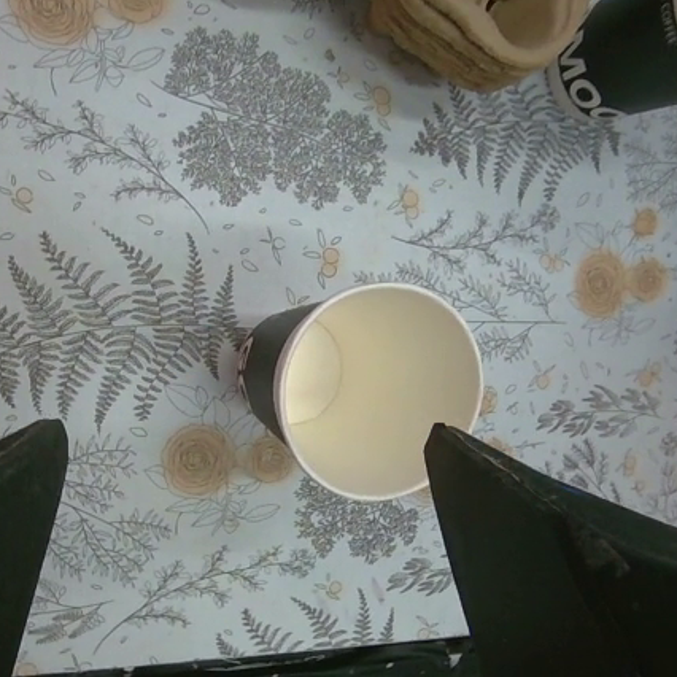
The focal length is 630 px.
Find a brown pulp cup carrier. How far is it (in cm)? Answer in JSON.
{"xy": [482, 32], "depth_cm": 28.3}
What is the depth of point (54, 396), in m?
0.310
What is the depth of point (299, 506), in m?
0.356
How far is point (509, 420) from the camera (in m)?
0.396
